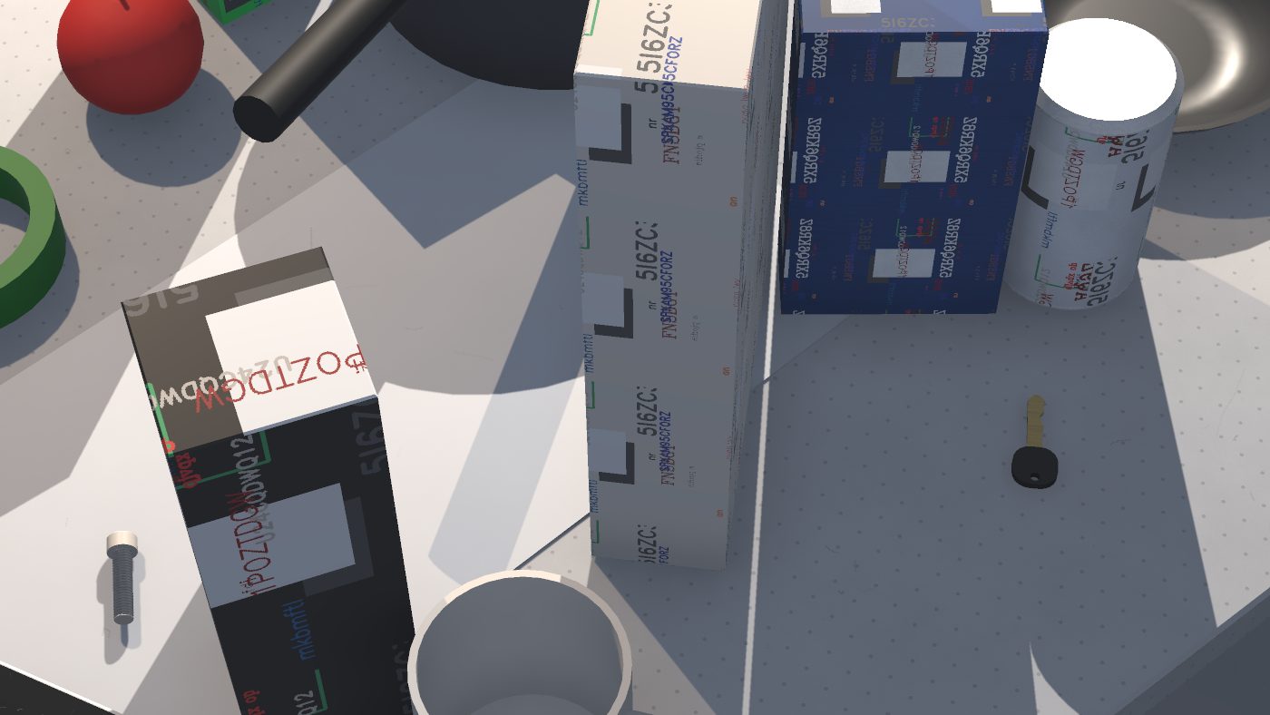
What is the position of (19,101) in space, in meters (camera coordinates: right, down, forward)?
(-0.294, -0.122, 1.113)

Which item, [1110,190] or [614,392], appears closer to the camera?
[614,392]

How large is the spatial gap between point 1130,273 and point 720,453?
0.246 meters

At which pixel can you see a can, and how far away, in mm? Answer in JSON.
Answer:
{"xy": [1092, 162], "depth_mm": 951}

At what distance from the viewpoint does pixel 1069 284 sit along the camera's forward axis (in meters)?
1.014

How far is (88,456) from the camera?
98.7cm

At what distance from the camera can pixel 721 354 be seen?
83.4 centimetres

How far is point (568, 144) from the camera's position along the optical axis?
1.093 meters

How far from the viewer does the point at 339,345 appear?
2.467 ft

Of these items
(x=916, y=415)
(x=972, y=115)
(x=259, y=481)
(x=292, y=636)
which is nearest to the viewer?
(x=259, y=481)

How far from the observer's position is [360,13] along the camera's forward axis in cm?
96.2

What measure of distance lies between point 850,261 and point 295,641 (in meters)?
0.307

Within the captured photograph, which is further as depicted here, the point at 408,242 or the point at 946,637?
the point at 408,242

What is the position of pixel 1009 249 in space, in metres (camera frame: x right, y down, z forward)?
(0.164, -0.047, 1.021)

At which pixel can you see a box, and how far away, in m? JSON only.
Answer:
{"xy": [905, 152], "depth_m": 0.945}

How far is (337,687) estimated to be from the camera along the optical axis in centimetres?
86.8

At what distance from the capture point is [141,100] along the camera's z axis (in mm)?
1076

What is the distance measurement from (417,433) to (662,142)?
0.283 meters

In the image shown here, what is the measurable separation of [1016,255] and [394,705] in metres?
0.337
